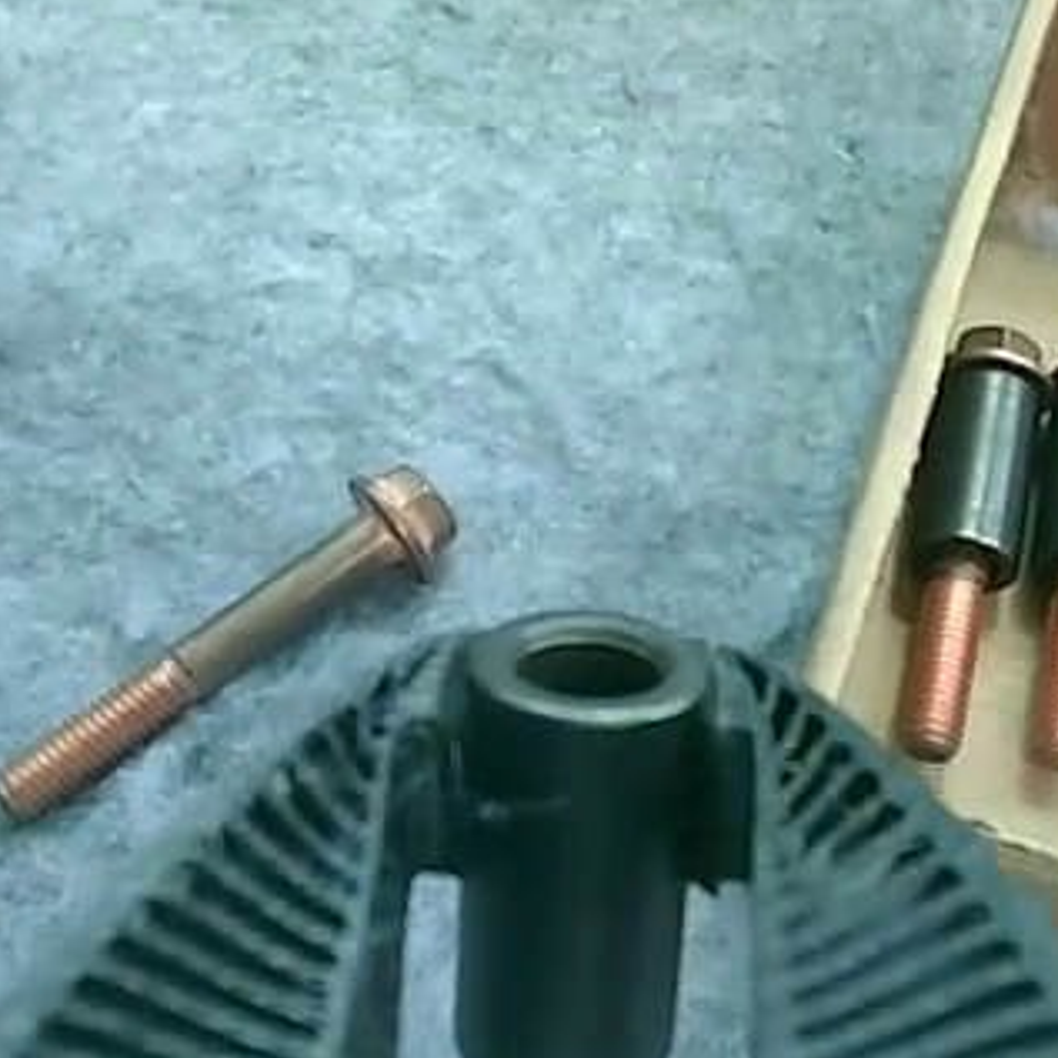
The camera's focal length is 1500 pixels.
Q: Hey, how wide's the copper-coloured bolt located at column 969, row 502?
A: 17 mm
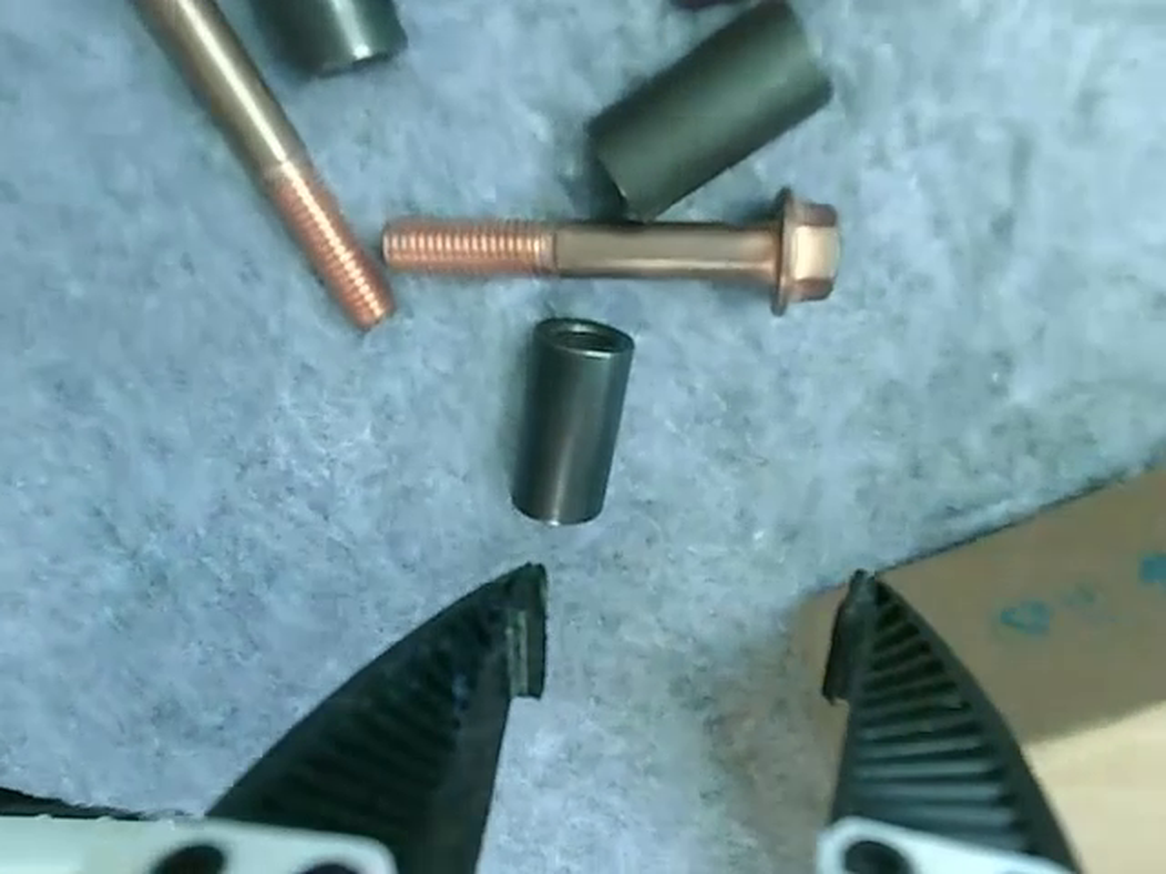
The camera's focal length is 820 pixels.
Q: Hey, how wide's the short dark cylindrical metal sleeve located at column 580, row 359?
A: 17 mm
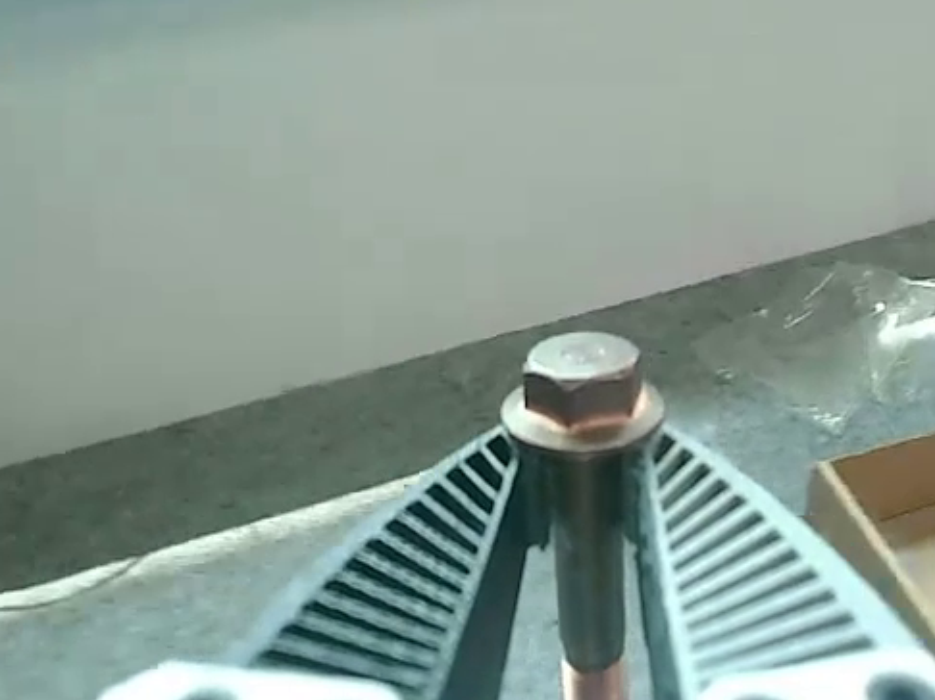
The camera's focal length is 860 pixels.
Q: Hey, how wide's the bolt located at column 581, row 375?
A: 17 mm
